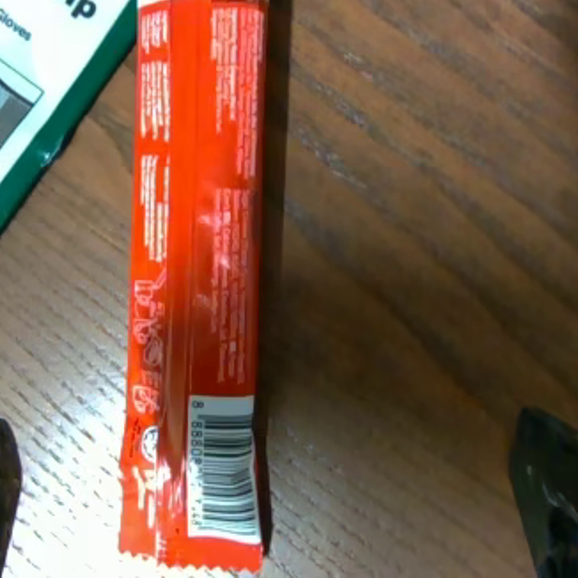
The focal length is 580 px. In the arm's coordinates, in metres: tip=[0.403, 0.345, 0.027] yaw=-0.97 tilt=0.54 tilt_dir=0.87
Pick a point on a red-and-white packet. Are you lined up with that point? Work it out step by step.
Red-and-white packet: at (190, 509)
Spot straight below the gripper: (277, 428)
Offset right in the image ≈ -0.018 m
Offset up in the image ≈ -0.016 m
Image right, in the arm's axes = (cos(yaw), sin(yaw)) = (cos(-0.97), sin(-0.97)) = (0.565, -0.825)
Image up, in the arm's axes = (-sin(yaw), cos(yaw)) = (0.825, 0.565)
Move = offset right × image right + offset up × image up = -0.018 × (0.565, -0.825) + (-0.016) × (0.825, 0.565) = (-0.023, 0.006) m
New position = tip + move = (0.403, 0.345) + (-0.023, 0.006) = (0.380, 0.351) m
Distance to move = √((-0.023)² + 0.006²) = 0.024 m
Lined up (within 0.02 m)? 0.024 ≥ 0.02, so no
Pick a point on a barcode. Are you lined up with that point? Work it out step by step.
Barcode: at (220, 444)
Spot straight below the gripper: (277, 428)
Offset right in the image ≈ -0.011 m
Offset up in the image ≈ -0.002 m
Image right, in the arm's axes = (cos(yaw), sin(yaw)) = (cos(-0.97), sin(-0.97)) = (0.565, -0.825)
Image up, in the arm's axes = (-sin(yaw), cos(yaw)) = (0.825, 0.565)
Move = offset right × image right + offset up × image up = -0.011 × (0.565, -0.825) + (-0.002) × (0.825, 0.565) = (-0.008, 0.008) m
New position = tip + move = (0.403, 0.345) + (-0.008, 0.008) = (0.395, 0.353) m
Distance to move = √((-0.008)² + 0.008²) = 0.011 m
Lined up (within 0.02 m)? 0.011 < 0.02, so yes
